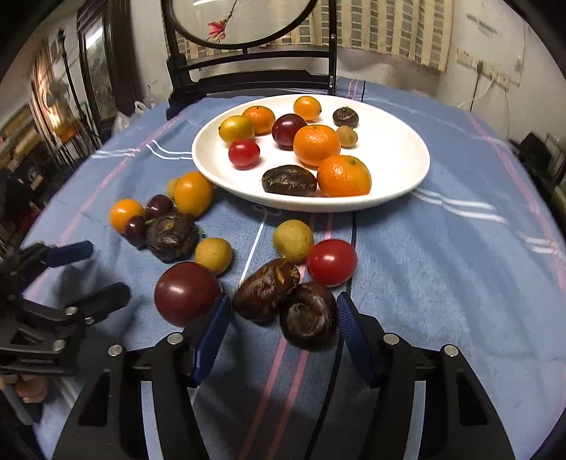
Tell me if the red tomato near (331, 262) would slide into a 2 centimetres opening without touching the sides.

no

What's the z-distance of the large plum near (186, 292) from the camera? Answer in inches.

4.1

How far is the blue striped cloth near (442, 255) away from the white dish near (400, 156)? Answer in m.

0.123

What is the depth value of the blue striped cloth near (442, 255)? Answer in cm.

14.1

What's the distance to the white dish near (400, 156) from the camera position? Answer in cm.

20.4

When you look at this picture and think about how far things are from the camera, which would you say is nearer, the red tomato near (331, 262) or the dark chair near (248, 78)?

red tomato

